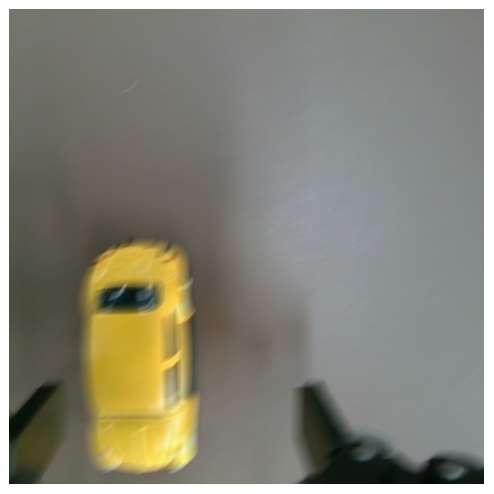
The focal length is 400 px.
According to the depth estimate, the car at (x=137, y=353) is 0.16 m from the camera.
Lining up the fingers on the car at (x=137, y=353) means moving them 0.02 m left and 0.02 m up.
